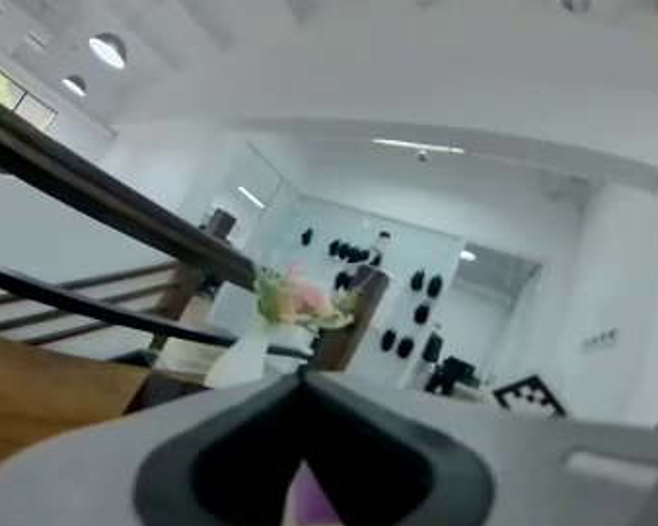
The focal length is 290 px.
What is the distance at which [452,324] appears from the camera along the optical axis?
12.141ft

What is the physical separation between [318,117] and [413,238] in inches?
85.87

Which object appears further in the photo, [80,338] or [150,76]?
[150,76]

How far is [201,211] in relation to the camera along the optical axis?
3.248 metres

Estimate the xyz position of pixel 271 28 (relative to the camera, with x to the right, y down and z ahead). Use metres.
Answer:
(-0.689, -3.108, 3.138)

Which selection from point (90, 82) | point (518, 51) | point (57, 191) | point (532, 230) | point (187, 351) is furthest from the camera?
point (90, 82)

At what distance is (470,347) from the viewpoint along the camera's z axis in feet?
11.571

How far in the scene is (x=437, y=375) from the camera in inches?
139.85

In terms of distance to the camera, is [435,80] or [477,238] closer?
[435,80]

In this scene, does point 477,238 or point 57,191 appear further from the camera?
point 477,238

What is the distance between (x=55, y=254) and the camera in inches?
56.97

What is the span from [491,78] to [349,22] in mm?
1813

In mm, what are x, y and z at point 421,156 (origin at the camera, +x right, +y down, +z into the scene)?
(1116, -1236, 3315)

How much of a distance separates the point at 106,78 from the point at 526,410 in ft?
21.454

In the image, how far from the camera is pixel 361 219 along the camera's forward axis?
13.681 feet

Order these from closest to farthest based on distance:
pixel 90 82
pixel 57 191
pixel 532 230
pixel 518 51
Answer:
pixel 57 191 → pixel 518 51 → pixel 532 230 → pixel 90 82

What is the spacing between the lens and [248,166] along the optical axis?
386.7 cm

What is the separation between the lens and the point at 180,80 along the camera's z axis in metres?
3.832

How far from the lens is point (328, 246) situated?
421.2 cm

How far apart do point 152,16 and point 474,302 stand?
19.960ft

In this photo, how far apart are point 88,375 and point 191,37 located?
4.907 metres

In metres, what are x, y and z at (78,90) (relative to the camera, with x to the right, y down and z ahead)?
(-4.677, -3.211, 3.801)

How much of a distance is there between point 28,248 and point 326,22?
357.7cm
